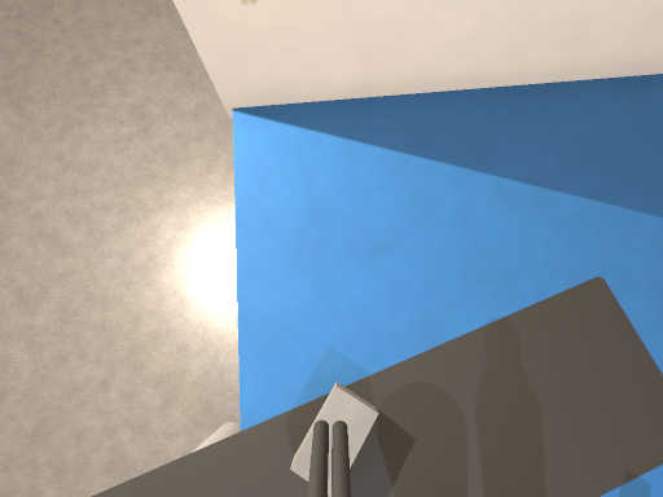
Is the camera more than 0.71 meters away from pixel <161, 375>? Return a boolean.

True

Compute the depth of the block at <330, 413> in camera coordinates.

0.331 meters.

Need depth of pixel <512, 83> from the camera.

0.460 meters.

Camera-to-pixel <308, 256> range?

0.403 meters.

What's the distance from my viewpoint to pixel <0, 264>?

1.200 meters.

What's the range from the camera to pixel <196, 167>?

1.299 meters.

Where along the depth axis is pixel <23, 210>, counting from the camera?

1.253 meters.

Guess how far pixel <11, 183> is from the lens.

1.281 meters.

